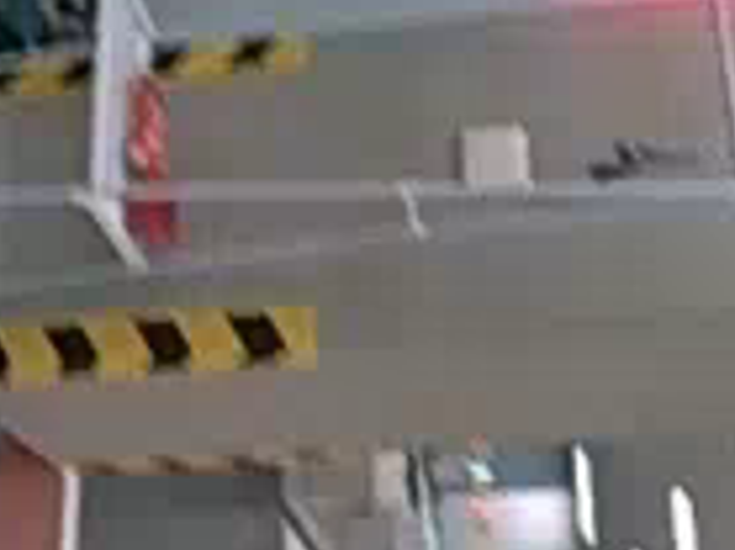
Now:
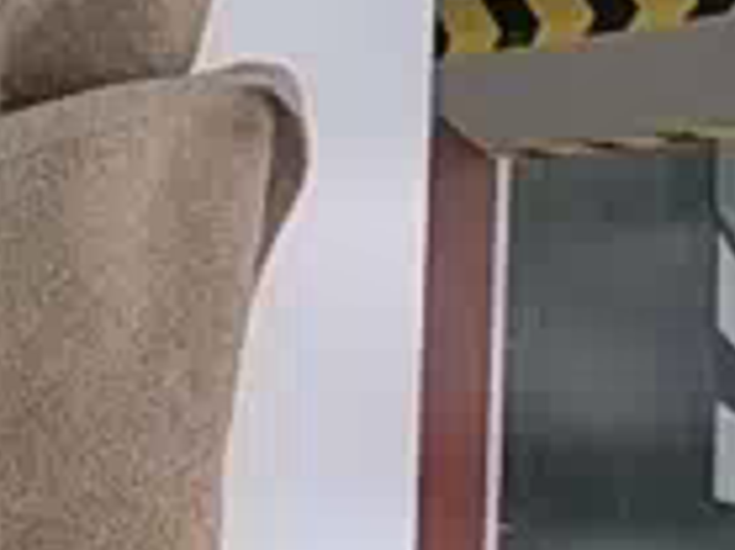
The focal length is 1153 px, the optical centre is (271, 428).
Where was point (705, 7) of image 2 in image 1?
[255, 360]
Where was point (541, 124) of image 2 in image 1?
[108, 442]
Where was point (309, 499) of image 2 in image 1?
out of view
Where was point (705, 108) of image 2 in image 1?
[260, 438]
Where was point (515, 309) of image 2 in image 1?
out of view
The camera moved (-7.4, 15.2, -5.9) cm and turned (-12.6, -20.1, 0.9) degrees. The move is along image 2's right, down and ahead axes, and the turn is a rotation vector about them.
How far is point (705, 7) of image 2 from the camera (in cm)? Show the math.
In image 1: (255, 360)
Lens distortion: small
Corrected for the turn = (255, 360) rotated by (12.6, 20.1, -0.9) degrees = (681, 80)
Parallax in y = 80 − 7 = 73 px
Pixels from centre = 80 − 428 = -348 px
Depth = (focal length × move down − pixels from centre × move ahead) ÷ parallax = (1153 × 15.2 − (-348) × (-5.9)) ÷ 73 = (17525.6 − 2053.2) ÷ 73 = 15472.4 ÷ 73 = 212.0 cm
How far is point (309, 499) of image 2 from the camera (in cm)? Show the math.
In image 1: out of view, so can't triangulate
Depth ≈ 53.1 cm
